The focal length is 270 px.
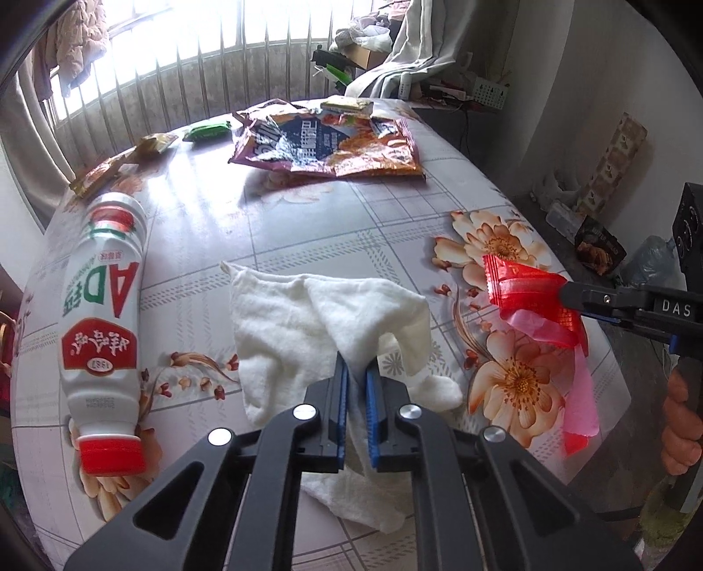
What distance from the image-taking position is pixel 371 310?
0.12 metres

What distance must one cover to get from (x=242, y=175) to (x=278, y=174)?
0.04 m

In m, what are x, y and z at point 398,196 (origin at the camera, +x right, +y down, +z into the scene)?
(0.044, -0.093, 0.240)

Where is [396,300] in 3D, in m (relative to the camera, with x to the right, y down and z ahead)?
(0.021, 0.002, 0.127)

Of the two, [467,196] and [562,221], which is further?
[562,221]

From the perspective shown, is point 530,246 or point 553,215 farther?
point 553,215

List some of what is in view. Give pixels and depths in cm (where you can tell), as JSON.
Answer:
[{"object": "white cloth", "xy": [281, 325], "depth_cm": 14.1}, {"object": "large flattened snack bag", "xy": [330, 145], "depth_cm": 27.5}, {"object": "small box", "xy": [347, 104], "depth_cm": 33.9}, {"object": "green packet", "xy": [207, 131], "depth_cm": 29.6}, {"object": "table", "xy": [308, 229], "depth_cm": 20.6}, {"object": "white bottle", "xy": [106, 325]}]

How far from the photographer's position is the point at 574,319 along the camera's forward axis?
0.14 metres

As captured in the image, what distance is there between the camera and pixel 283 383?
0.426 ft

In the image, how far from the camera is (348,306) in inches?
5.07

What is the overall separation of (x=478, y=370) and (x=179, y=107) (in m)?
2.15

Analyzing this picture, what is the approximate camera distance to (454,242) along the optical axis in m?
0.21

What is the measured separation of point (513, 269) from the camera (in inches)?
6.26

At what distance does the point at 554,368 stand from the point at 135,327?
0.28 meters

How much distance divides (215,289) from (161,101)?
2.03m

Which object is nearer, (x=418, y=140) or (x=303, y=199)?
(x=303, y=199)

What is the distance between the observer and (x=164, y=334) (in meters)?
0.14

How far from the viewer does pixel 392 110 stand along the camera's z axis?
39.9 centimetres
